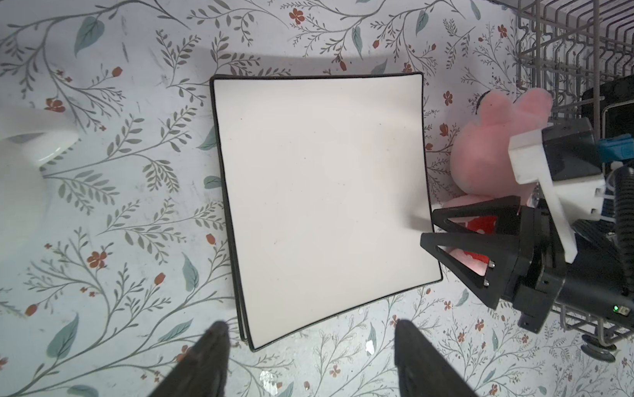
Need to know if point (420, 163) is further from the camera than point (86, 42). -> yes
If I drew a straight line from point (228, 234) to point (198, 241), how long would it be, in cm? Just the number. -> 3.5
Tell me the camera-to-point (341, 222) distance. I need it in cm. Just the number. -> 26.3
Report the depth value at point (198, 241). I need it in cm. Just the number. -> 23.5
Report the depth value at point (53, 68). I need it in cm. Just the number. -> 19.3
